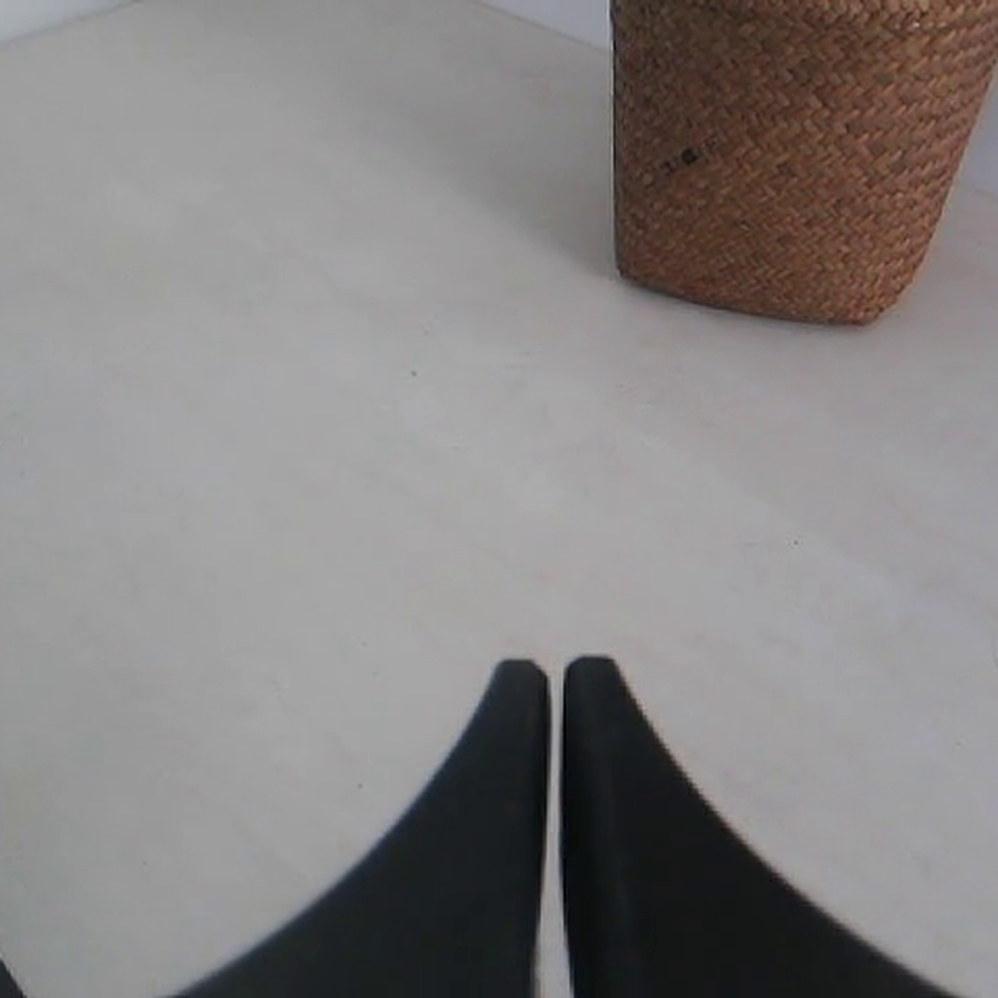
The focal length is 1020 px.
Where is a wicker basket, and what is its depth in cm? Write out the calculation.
Pixel: (799, 144)
Endpoints: (614, 162), (959, 162)
Span in the image = 959 − 614 = 345 px
Actual span ≈ 17.6 cm
Depth = focal length × actual span ÷ span in the image = 1020 × 17.6 ÷ 345 = 52.0 cm
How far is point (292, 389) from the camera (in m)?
0.542
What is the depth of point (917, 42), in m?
0.451
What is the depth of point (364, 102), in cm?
77.6
